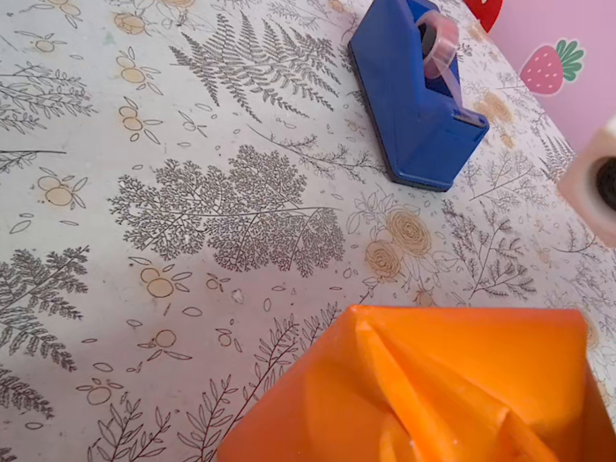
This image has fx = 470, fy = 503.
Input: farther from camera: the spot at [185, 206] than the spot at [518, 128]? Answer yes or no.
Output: No
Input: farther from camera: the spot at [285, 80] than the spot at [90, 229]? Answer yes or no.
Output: Yes
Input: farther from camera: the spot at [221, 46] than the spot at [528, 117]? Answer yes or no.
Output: No
